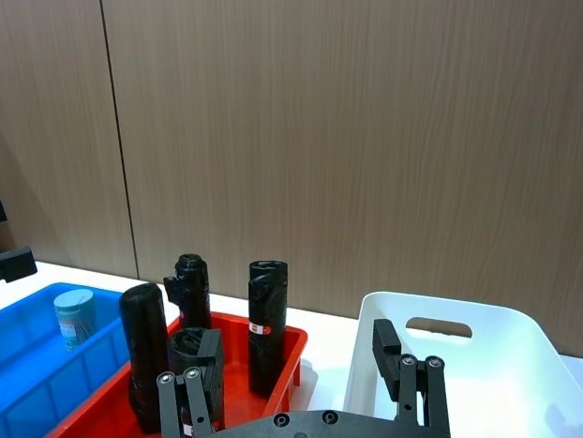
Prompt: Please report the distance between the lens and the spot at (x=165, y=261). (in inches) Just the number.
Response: 27.8

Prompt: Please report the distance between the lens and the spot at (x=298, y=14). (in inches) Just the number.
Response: 20.0

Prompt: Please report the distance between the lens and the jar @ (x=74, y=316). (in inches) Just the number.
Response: 19.4

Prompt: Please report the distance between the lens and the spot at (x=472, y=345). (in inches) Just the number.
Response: 17.9

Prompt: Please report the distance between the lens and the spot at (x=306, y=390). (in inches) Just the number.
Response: 18.3

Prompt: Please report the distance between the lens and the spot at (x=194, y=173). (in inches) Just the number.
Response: 24.9

